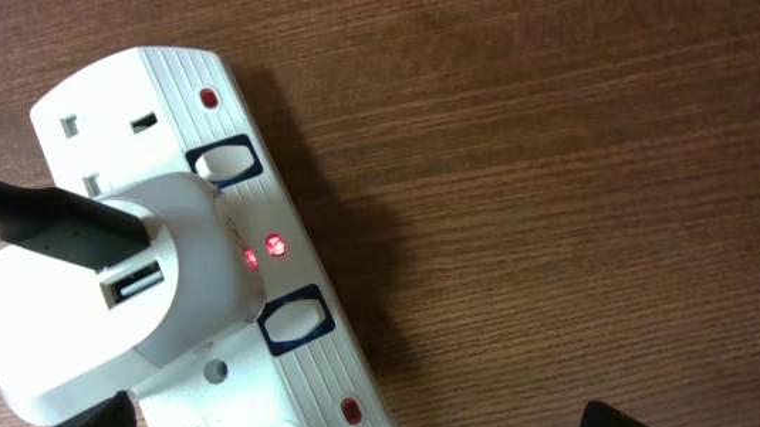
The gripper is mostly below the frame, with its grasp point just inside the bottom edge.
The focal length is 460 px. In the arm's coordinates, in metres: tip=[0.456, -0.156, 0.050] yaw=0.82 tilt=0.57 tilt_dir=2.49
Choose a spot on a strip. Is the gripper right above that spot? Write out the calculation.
Strip: pixel (320, 383)
Going straight down, the gripper lands at: (365, 392)
Offset right in the picture ≈ -0.013 m
Offset up in the picture ≈ 0.003 m
Picture right, in the arm's axes = (cos(yaw), sin(yaw)) = (cos(0.82), sin(0.82)) = (0.682, 0.731)
Picture up, in the arm's axes = (-sin(yaw), cos(yaw)) = (-0.731, 0.682)
Move = offset right × picture right + offset up × picture up = -0.013 × (0.682, 0.731) + 0.003 × (-0.731, 0.682) = (-0.011, -0.007) m
New position = tip + move = (0.456, -0.156) + (-0.011, -0.007) = (0.445, -0.163) m
Distance to move = √((-0.011)² + (-0.007)²) = 0.013 m
Lined up (within 0.02 m)? 0.013 < 0.02, so yes
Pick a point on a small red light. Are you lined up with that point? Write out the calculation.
Small red light: pixel (277, 246)
Going straight down, the gripper lands at: (365, 392)
Offset right in the picture ≈ -0.027 m
Offset up in the picture ≈ 0.043 m
Picture right, in the arm's axes = (cos(yaw), sin(yaw)) = (cos(0.82), sin(0.82)) = (0.682, 0.731)
Picture up, in the arm's axes = (-sin(yaw), cos(yaw)) = (-0.731, 0.682)
Move = offset right × picture right + offset up × picture up = -0.027 × (0.682, 0.731) + 0.043 × (-0.731, 0.682) = (-0.050, 0.010) m
New position = tip + move = (0.456, -0.156) + (-0.050, 0.010) = (0.406, -0.146) m
Distance to move = √((-0.050)² + 0.010²) = 0.051 m
Lined up (within 0.02 m)? 0.051 ≥ 0.02, so no
